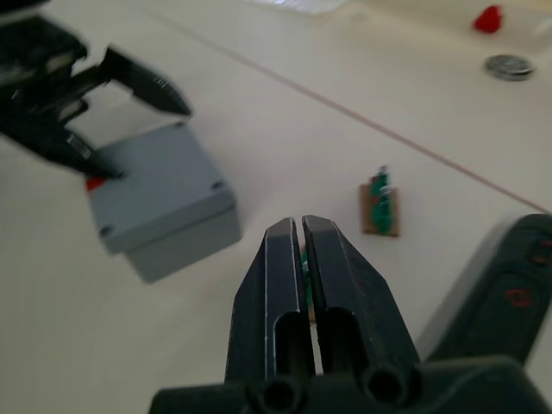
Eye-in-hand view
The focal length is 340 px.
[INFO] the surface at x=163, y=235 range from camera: 18.2 cm
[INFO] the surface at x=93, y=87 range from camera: 22.9 cm
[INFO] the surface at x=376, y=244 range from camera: 22.4 cm
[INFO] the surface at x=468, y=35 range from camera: 40.1 cm
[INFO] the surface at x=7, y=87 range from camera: 17.9 cm
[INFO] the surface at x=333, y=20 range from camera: 47.2 cm
